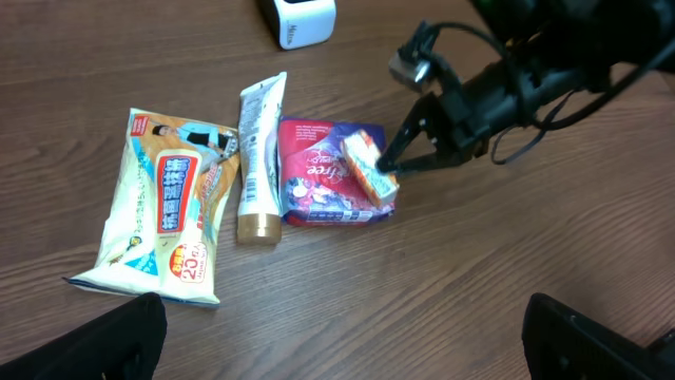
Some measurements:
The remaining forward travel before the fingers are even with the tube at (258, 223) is 23.5 centimetres.
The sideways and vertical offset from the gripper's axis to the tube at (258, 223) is 8.3 centimetres to the left and 11.5 centimetres down.
